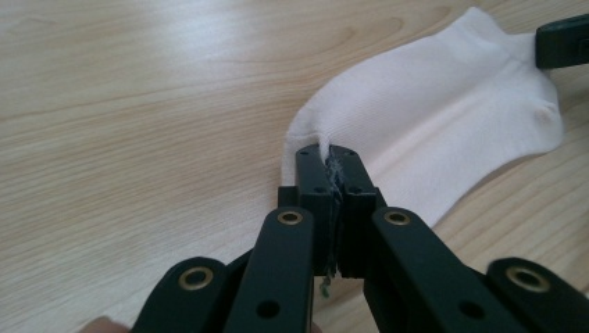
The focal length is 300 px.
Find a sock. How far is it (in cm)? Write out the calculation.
Pixel: (442, 107)
Opposite edges: (374, 57), (462, 195)
Size in the image = sqrt((462 - 374)^2 + (195 - 57)^2) = 164 px
True size: about 8.0 cm
Depth = focal length * true size / size in the image = 300 * 8.0 / 164 = 14.6 cm
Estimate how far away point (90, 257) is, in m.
0.11
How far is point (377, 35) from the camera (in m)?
0.20
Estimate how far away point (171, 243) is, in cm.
11.7
